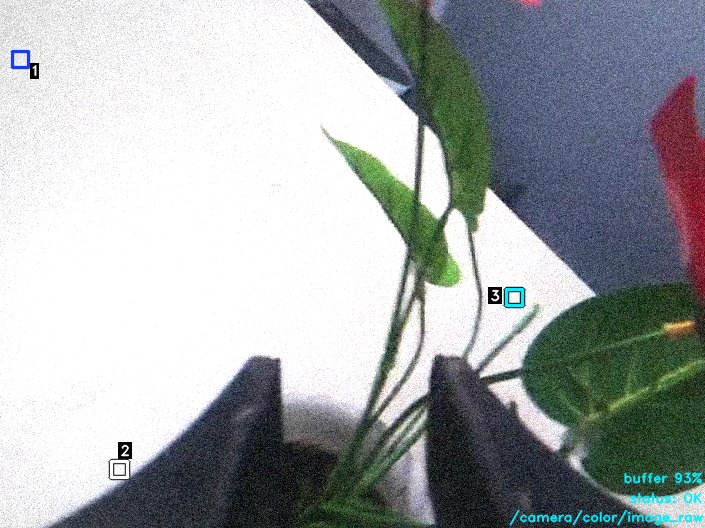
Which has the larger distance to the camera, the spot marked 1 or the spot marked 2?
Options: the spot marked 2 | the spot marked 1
the spot marked 1
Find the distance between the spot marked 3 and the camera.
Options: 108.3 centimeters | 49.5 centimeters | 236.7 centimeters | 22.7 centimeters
49.5 centimeters
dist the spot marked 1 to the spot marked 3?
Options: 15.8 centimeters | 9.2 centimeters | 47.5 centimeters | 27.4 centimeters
47.5 centimeters
